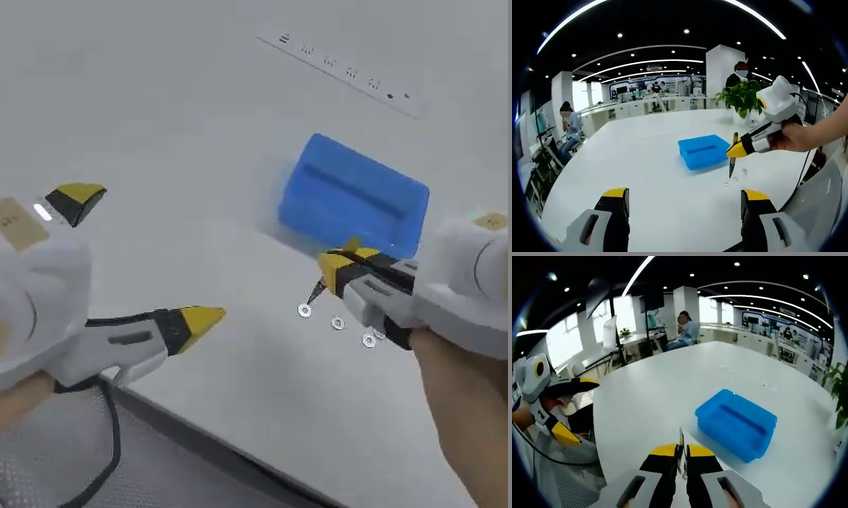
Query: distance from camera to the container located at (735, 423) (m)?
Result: That's 0.246 m.
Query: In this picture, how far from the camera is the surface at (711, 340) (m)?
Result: Estimated at 2.895 m.
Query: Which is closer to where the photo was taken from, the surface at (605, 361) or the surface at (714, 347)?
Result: The surface at (714, 347) is nearer.
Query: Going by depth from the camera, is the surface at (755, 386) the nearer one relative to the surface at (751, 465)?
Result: no
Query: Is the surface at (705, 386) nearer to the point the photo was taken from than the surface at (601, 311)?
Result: yes
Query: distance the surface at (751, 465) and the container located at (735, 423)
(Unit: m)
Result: ~0.117 m
